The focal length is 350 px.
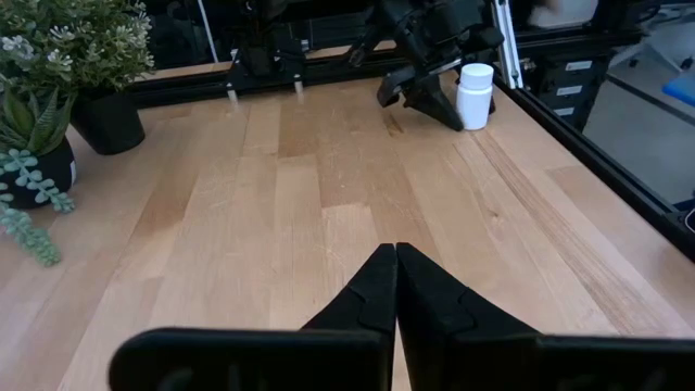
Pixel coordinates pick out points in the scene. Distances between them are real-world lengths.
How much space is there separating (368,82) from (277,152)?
233 millimetres

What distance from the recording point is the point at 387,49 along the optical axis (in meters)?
0.617

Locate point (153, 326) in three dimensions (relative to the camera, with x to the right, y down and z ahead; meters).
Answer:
(-0.149, 0.096, 0.263)

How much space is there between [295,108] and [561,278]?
16.00 inches

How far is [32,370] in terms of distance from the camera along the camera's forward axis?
24.4cm

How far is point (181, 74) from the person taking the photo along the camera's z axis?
627 mm

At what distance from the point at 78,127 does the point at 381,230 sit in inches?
15.59

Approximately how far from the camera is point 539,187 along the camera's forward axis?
1.154 ft

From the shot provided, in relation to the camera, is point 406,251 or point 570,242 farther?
point 570,242

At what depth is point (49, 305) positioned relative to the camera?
0.284 m

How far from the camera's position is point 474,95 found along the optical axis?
0.414 metres

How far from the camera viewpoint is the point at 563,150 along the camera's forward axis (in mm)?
397

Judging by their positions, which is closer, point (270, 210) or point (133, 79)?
point (270, 210)

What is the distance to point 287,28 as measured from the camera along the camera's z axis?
570 mm

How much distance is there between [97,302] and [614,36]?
0.798 metres

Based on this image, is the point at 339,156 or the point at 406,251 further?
the point at 339,156

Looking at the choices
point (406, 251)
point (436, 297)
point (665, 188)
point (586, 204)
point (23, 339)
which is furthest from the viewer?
point (665, 188)

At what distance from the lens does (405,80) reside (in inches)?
16.49

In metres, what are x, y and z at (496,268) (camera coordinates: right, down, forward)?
(0.117, 0.056, 0.281)

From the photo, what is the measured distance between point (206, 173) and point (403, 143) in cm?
23.7

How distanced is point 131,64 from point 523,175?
44.8 centimetres

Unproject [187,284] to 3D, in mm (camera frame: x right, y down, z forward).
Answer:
(-136, 70, 291)

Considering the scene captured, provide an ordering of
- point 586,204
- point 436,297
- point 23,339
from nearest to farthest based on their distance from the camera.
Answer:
point 436,297 → point 23,339 → point 586,204
